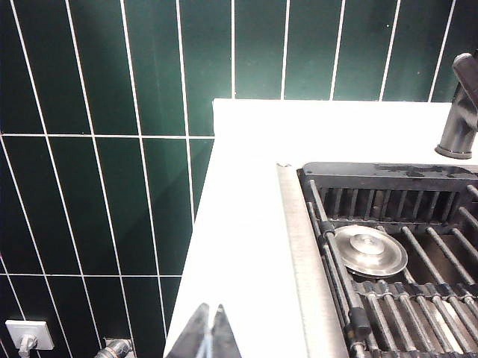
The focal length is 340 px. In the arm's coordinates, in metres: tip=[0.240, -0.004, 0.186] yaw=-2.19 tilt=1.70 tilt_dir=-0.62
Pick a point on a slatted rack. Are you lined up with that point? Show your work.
Slatted rack: pixel (403, 314)
Spot straight below the gripper: below the picture
Error right in the picture ≈ 0.161 m
Error up in the picture ≈ 0.187 m
Picture right, in the arm's axes = (cos(yaw), sin(yaw)) = (cos(-2.19), sin(-2.19)) = (-0.580, -0.814)
Picture up, in the arm's axes = (-sin(yaw), cos(yaw)) = (0.814, -0.580)
Move = error right · picture right + error up · picture up = 0.161 · (-0.580, -0.814) + 0.187 · (0.814, -0.580) = (0.059, -0.240) m
Goal = tip + move = (0.240, -0.004) + (0.059, -0.240) = (0.299, -0.244) m
Distance to move = √(0.059² + (-0.240)²) = 0.247 m
Lined up (within 0.02 m)? 0.247 ≥ 0.02, so no
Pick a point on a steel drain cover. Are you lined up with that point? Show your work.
Steel drain cover: pixel (370, 250)
Spot straight below the gripper: below the picture
Error right in the picture ≈ 0.143 m
Error up in the picture ≈ 0.246 m
Picture right, in the arm's axes = (cos(yaw), sin(yaw)) = (cos(-2.19), sin(-2.19)) = (-0.580, -0.814)
Picture up, in the arm's axes = (-sin(yaw), cos(yaw)) = (0.814, -0.580)
Move = error right · picture right + error up · picture up = 0.143 · (-0.580, -0.814) + 0.246 · (0.814, -0.580) = (0.117, -0.259) m
Goal = tip + move = (0.240, -0.004) + (0.117, -0.259) = (0.357, -0.263) m
Distance to move = √(0.117² + (-0.259)²) = 0.284 m
Lined up (within 0.02 m)? 0.284 ≥ 0.02, so no
